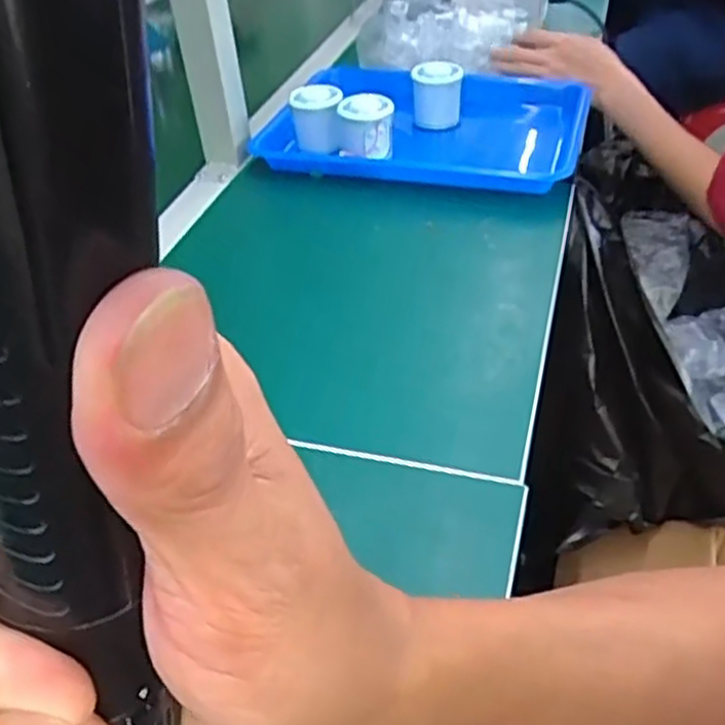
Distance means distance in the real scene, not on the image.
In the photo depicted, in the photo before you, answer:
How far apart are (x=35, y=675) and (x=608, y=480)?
0.77 metres

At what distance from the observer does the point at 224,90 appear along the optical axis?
765 mm

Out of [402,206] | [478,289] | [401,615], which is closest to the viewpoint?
[401,615]

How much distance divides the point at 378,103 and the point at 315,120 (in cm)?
7.2

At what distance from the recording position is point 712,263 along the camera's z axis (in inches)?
38.52

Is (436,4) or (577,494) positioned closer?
(577,494)

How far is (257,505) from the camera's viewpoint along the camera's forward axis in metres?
0.12

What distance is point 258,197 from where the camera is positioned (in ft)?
2.37

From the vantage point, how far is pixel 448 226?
704 millimetres

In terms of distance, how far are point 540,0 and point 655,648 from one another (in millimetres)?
993

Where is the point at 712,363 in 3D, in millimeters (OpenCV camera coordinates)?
(413, 1, 896)

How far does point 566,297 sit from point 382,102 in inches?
10.68

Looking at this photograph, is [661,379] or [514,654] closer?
[514,654]

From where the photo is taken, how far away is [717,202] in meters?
0.77

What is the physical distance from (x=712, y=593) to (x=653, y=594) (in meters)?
0.03

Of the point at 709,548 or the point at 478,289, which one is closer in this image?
the point at 478,289

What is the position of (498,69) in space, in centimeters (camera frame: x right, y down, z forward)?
(16.7, -36.1, 93.4)

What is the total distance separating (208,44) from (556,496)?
59.2cm

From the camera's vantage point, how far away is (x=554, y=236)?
0.69m

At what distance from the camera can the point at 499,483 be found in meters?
0.47

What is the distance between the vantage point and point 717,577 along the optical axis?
0.991 feet

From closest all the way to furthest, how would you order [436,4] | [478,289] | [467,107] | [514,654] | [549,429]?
[514,654]
[478,289]
[549,429]
[467,107]
[436,4]

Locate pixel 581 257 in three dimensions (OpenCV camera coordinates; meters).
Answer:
(0.222, -0.106, 0.768)
